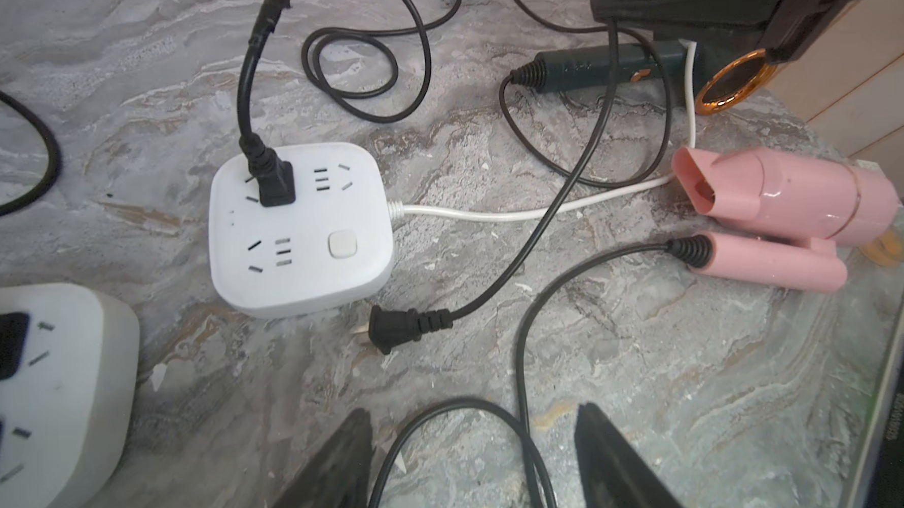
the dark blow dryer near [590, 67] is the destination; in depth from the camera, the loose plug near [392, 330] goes farther
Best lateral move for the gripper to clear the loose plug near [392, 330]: right.
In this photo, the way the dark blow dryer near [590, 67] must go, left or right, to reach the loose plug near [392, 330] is left.
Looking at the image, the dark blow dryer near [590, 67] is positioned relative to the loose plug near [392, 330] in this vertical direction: up.
